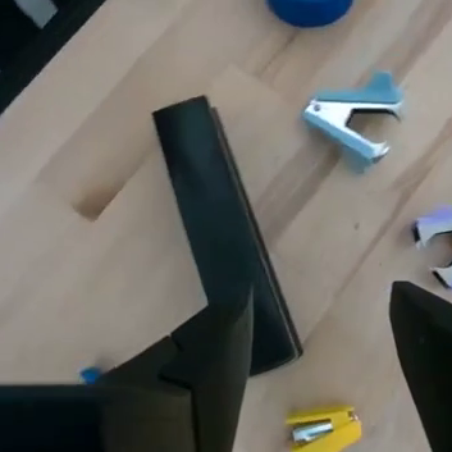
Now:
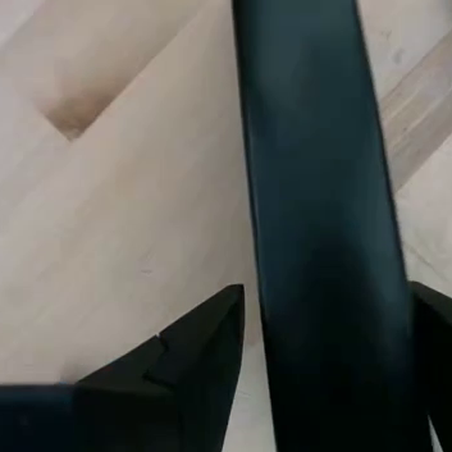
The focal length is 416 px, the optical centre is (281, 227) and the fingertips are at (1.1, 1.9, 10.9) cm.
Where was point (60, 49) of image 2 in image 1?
[79, 167]
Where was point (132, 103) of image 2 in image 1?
[126, 197]
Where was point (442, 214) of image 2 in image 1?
[307, 245]
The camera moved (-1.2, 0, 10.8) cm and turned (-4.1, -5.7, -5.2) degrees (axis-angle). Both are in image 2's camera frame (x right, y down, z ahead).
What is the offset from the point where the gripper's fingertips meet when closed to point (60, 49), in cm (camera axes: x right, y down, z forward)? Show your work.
In image 1: (79, 167)
Lens distortion: small
Without the rotation = (79, 167) rotated by (4.1, 5.7, 5.2) degrees = (133, 124)
Shift in y = 124 - 49 = 75 px
Pixels from centre = 124 - 227 = -103 px
Depth = (focal length * move down - pixels from centre * move ahead) / shift = (416 * 0 - (-103) * 10.8) / 75 = (0 - (-1112.4)) / 75 = 1112.4 / 75 = 14.8 cm
Right of the camera = (x - centre x) * depth / focal length = (60 - 281) * 14.8 / 416 = -7.9 cm
Down from the camera = (y - centre y) * depth / focal length = (49 - 227) * 14.8 / 416 = -6.3 cm
From the fingertips = (right, down, depth) - fingertips = (-7.9, -6.3, 14.8) - (1.1, 1.9, 10.9) = (-9.0, -8.2, 3.9) cm
Between the fingers? no
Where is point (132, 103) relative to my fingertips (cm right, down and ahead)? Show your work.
In image 1: (126, 197)
Lens distortion: small
Without the rotation = (126, 197) rotated by (4.1, 5.7, 5.2) degrees = (175, 156)
Shift in y = 156 - 103 = 53 px
Pixels from centre = 156 - 227 = -71 px
Depth = (focal length * move down - pixels from centre * move ahead) / shift = (416 * 0 - (-71) * 10.8) / 53 = (0 - (-766.8)) / 53 = 766.8 / 53 = 14.5 cm
Right of the camera = (x - centre x) * depth / focal length = (132 - 281) * 14.5 / 416 = -5.2 cm
Down from the camera = (y - centre y) * depth / focal length = (103 - 227) * 14.5 / 416 = -4.3 cm
From the fingertips = (right, down, depth) - fingertips = (-5.2, -4.3, 14.5) - (1.1, 1.9, 10.9) = (-6.3, -6.2, 3.6) cm
Between the fingers? no
